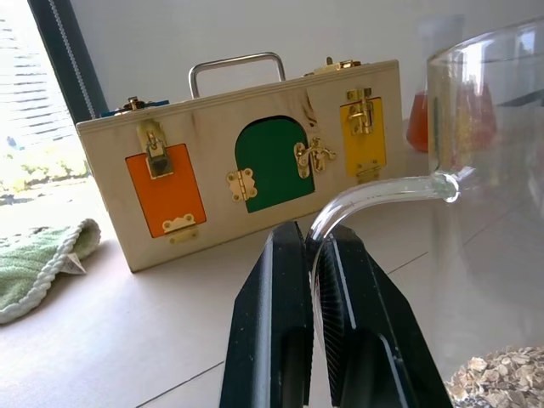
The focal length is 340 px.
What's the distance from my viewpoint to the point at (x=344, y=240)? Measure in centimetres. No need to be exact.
Maybe 8 centimetres.
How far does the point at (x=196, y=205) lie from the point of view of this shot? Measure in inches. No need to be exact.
The depth is 11 inches.
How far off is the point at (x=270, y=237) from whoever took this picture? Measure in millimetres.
The point at (x=270, y=237) sits about 82 millimetres away.
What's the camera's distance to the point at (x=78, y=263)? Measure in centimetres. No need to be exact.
Approximately 30 centimetres.
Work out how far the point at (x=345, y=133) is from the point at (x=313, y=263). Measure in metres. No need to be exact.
Estimated: 0.25 metres.
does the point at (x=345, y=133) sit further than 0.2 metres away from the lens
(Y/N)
Y
